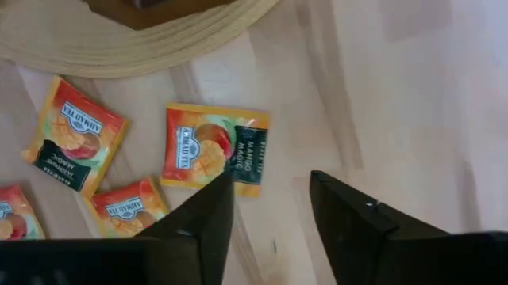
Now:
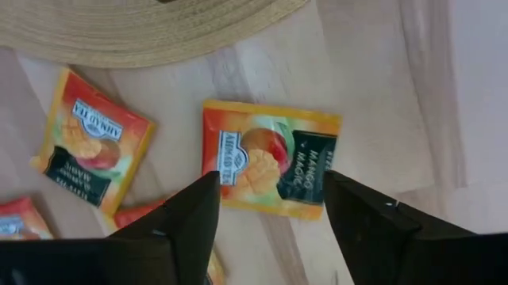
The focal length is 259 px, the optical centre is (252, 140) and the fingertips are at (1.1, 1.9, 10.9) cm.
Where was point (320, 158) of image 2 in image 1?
[255, 147]
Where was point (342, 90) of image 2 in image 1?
[270, 96]
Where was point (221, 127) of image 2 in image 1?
[180, 123]
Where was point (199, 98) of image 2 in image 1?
[163, 101]
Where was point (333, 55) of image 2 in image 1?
[262, 71]
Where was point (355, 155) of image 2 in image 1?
[282, 145]
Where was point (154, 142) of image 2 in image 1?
[127, 136]
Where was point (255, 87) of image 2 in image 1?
[206, 93]
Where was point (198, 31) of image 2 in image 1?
[163, 51]
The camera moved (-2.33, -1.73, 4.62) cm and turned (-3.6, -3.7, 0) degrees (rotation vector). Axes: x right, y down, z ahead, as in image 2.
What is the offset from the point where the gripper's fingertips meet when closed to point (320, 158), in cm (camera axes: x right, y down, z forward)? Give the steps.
In image 1: (255, 147)
Lens distortion: small
Without the rotation = (255, 147) rotated by (3.6, 3.7, 0) degrees = (272, 131)
Parallax in x = 272 − 320 = -48 px
Pixels from centre = 272 − 252 = 20 px
Depth = (focal length × move right − pixels from centre × move ahead) / parallax = (259 × (-2.33) − 20 × 4.62) / (-48) = (-603.47 − 92.4) / (-48) = -695.87 / (-48) = 14.5 cm
Right of the camera = (x − centre x) × depth / focal length = (320 − 252) × 14.5 / 259 = 3.8 cm
Down from the camera = (y − centre y) × depth / focal length = (158 − 140) × 14.5 / 259 = 1.0 cm
From the fingertips = (right, down, depth) − fingertips = (3.8, 1.0, 14.5) − (1.1, 1.9, 10.9) = (2.7, -0.9, 3.6) cm
Between the fingers? no
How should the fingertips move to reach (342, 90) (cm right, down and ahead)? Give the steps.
In image 1: (270, 96)
Lens distortion: small
Without the rotation = (270, 96) rotated by (3.6, 3.7, 0) degrees = (287, 79)
Parallax in x = 287 − 342 = -55 px
Pixels from centre = 287 − 252 = 35 px
Depth = (focal length × move right − pixels from centre × move ahead) / parallax = (259 × (-2.33) − 35 × 4.62) / (-55) = (-603.47 − 161.7) / (-55) = -765.17 / (-55) = 13.9 cm
Right of the camera = (x − centre x) × depth / focal length = (342 − 252) × 13.9 / 259 = 4.8 cm
Down from the camera = (y − centre y) × depth / focal length = (90 − 140) × 13.9 / 259 = -2.7 cm
From the fingertips = (right, down, depth) − fingertips = (4.8, -2.7, 13.9) − (1.1, 1.9, 10.9) = (3.7, -4.6, 3.0) cm
Between the fingers? no
